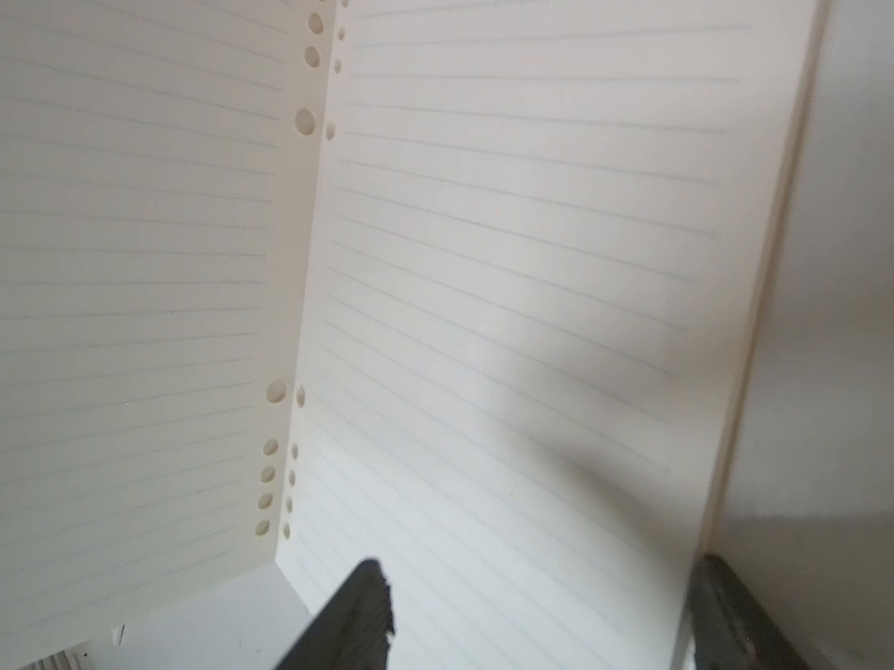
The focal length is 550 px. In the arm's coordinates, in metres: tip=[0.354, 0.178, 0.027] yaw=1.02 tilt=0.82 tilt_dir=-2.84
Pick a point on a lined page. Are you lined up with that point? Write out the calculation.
Lined page: at (577, 8)
Spot straight below the gripper: (593, 555)
Error right in the picture ≈ 0.000 m
Error up in the picture ≈ 0.102 m
Picture right, in the arm's axes = (cos(yaw), sin(yaw)) = (cos(1.02), sin(1.02)) = (0.523, 0.852)
Picture up, in the arm's axes = (-sin(yaw), cos(yaw)) = (-0.852, 0.523)
Move = error right × picture right + error up × picture up = 0.000 × (0.523, 0.852) + 0.102 × (-0.852, 0.523) = (-0.087, 0.053) m
Target = tip + move = (0.354, 0.178) + (-0.087, 0.053) = (0.267, 0.231) m
Distance to move = √((-0.087)² + 0.053²) = 0.102 m
Lined up (within 0.02 m)? 0.102 ≥ 0.02, so no
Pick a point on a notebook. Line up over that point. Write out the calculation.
Notebook: at (262, 215)
Spot straight below the gripper: (593, 555)
Error right in the picture ≈ -0.105 m
Error up in the picture ≈ 0.073 m
Picture right, in the arm's axes = (cos(yaw), sin(yaw)) = (cos(1.02), sin(1.02)) = (0.523, 0.852)
Picture up, in the arm's axes = (-sin(yaw), cos(yaw)) = (-0.852, 0.523)
Move = error right × picture right + error up × picture up = -0.105 × (0.523, 0.852) + 0.073 × (-0.852, 0.523) = (-0.117, -0.051) m
Target = tip + move = (0.354, 0.178) + (-0.117, -0.051) = (0.237, 0.127) m
Distance to move = √((-0.117)² + (-0.051)²) = 0.128 m
Lined up before the move (within 0.02 m)? 0.128 ≥ 0.02, so no
